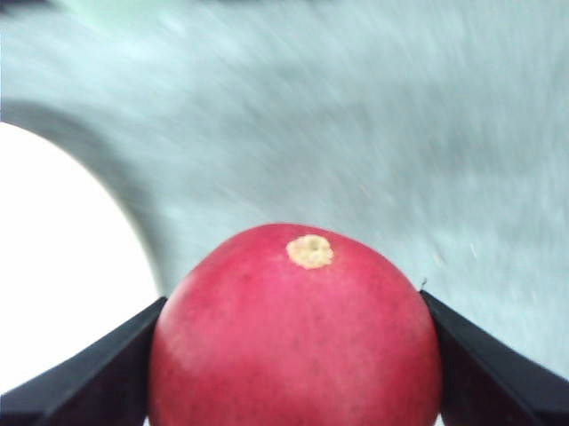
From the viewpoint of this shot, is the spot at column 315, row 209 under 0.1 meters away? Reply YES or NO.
NO
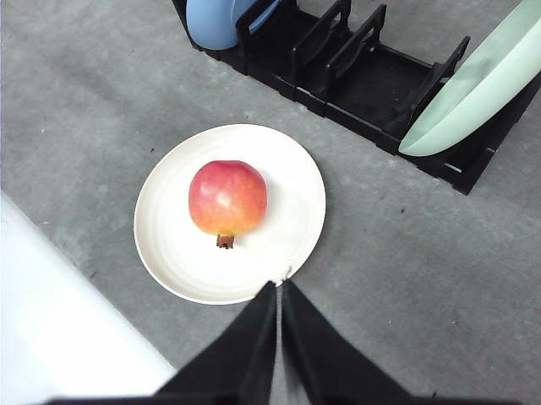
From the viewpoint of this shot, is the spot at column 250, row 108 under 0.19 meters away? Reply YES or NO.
NO
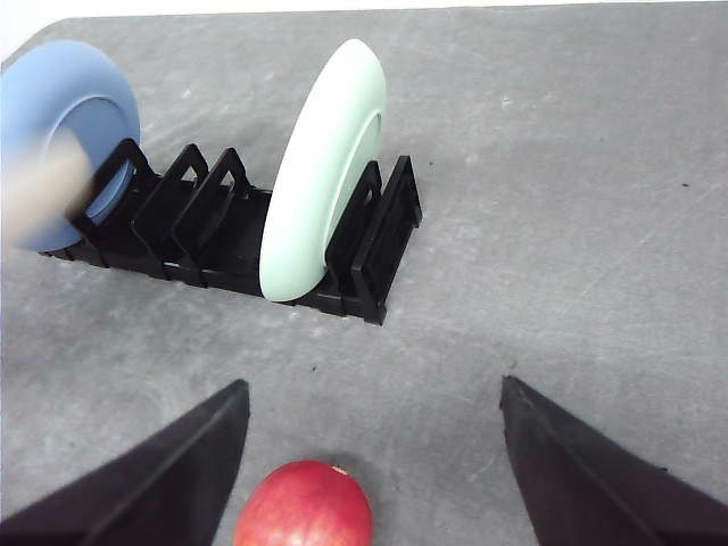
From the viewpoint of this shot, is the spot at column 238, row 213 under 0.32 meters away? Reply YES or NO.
NO
